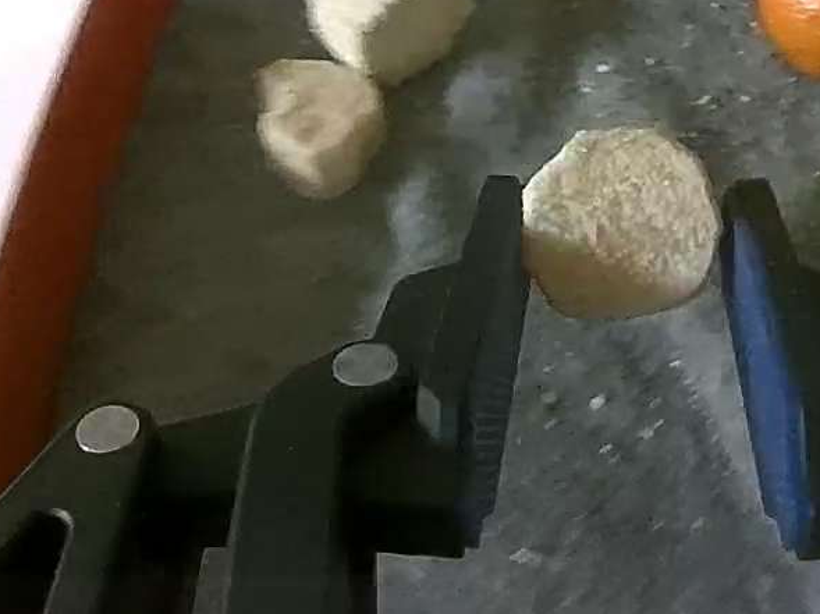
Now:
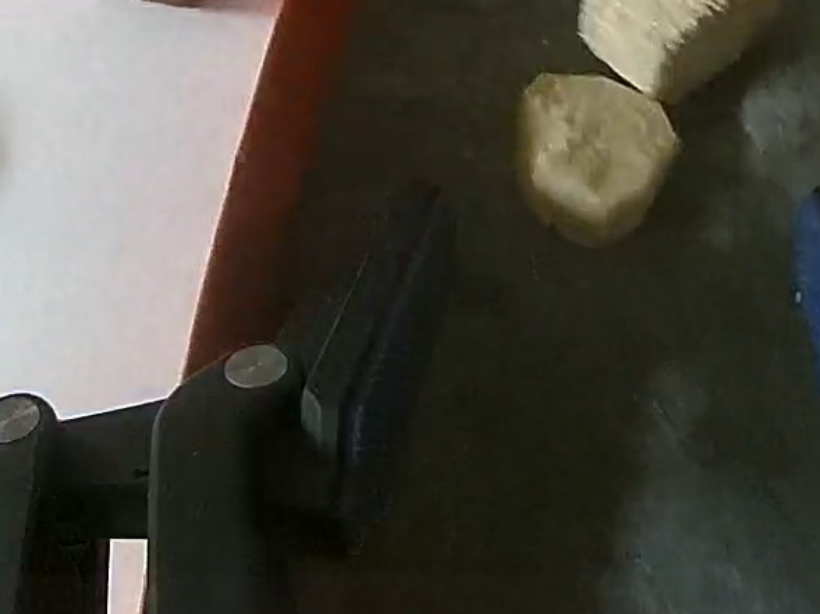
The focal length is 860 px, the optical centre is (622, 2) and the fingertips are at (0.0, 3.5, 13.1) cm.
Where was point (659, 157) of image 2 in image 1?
[359, 120]
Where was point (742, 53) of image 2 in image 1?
[453, 43]
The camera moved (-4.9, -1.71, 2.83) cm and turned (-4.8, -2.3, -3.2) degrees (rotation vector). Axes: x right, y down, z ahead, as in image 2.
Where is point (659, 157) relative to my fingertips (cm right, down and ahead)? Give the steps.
Match in image 1: (359, 120)
Lens distortion: small
Without the rotation = (359, 120) rotated by (4.8, 2.3, 3.2) degrees = (394, 33)
Parallax in x = 394 - 659 = -265 px
Pixels from centre = 394 - 622 = -228 px
Depth = (focal length * move right - pixels from centre * move ahead) / parallax = (860 * (-4.9) - (-228) * 2.83) / (-265) = (-4214 - (-645.24)) / (-265) = -3568.76 / (-265) = 13.5 cm
Right of the camera = (x - centre x) * depth / focal length = (659 - 622) * 13.5 / 860 = 0.6 cm
Down from the camera = (y - centre y) * depth / focal length = (157 - 2) * 13.5 / 860 = 2.4 cm
From the fingertips = (right, down, depth) - fingertips = (0.6, 2.4, 13.5) - (0.0, 3.5, 13.1) = (0.6, -1.1, 0.4) cm
Is that point where the fingertips would close? maybe
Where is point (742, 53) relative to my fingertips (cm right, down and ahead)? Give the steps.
Match in image 1: (453, 43)
Lens distortion: small
Without the rotation = (453, 43) rotated by (4.8, 2.3, 3.2) degrees = (489, -38)
Parallax in x = 489 - 742 = -253 px
Pixels from centre = 489 - 622 = -133 px
Depth = (focal length * move right - pixels from centre * move ahead) / parallax = (860 * (-4.9) - (-133) * 2.83) / (-253) = (-4214 - (-376.39)) / (-253) = -3837.61 / (-253) = 15.2 cm
Right of the camera = (x - centre x) * depth / focal length = (742 - 622) * 15.2 / 860 = 2.1 cm
Down from the camera = (y - centre y) * depth / focal length = (53 - 2) * 15.2 / 860 = 0.9 cm
From the fingertips = (right, down, depth) - fingertips = (2.1, 0.9, 15.2) - (0.0, 3.5, 13.1) = (2.1, -2.6, 2.1) cm
Is that point where the fingertips would close? no
